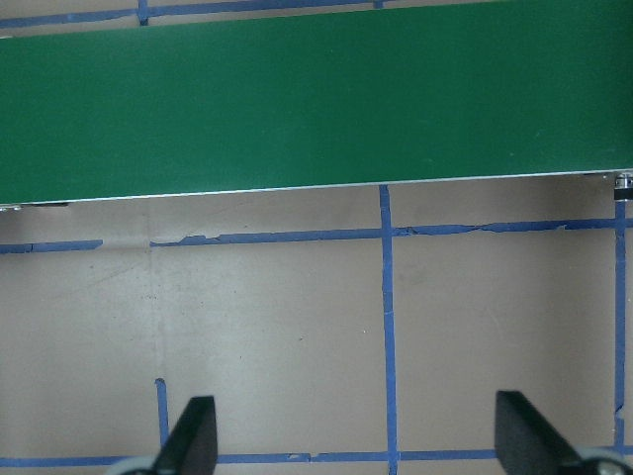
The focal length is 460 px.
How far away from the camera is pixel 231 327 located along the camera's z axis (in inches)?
19.26

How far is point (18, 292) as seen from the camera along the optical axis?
0.50 m

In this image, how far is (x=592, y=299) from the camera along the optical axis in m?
0.47

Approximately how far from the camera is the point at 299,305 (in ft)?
1.59

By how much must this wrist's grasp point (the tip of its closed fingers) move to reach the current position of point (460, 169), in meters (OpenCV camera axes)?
(0.111, -0.116, 0.238)

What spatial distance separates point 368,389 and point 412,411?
0.172ft

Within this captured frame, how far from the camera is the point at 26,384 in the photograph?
502mm

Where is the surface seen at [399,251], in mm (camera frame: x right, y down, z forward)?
(83, 15, 477)

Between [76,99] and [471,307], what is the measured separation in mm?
429

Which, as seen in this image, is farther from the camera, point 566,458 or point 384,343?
point 384,343

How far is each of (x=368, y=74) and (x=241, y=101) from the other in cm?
11.3

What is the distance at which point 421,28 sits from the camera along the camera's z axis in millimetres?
394

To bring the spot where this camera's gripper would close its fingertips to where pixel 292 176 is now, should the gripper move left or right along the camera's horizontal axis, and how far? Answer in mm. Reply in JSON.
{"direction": "left", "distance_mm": 35}

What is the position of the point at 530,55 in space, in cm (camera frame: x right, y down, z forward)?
(18.1, -15.5, 39.2)

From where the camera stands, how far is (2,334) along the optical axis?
1.638 ft

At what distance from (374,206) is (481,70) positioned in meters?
0.16

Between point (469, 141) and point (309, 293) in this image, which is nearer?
point (469, 141)

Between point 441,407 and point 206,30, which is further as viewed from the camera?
point 441,407

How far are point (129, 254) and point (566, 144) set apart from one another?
0.43 m

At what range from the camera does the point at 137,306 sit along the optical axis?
492mm

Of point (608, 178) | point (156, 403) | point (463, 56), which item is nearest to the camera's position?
point (463, 56)

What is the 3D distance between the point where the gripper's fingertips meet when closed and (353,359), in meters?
0.33

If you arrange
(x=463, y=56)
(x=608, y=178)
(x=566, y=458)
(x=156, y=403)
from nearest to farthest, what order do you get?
(x=566, y=458), (x=463, y=56), (x=608, y=178), (x=156, y=403)

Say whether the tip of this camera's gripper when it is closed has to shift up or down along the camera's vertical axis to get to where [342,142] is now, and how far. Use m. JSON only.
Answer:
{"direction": "up", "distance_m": 0.140}

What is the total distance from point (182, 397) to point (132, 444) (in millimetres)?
79

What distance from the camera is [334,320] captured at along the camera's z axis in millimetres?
484

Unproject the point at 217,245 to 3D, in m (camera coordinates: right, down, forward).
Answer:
(-0.107, 0.009, 0.484)
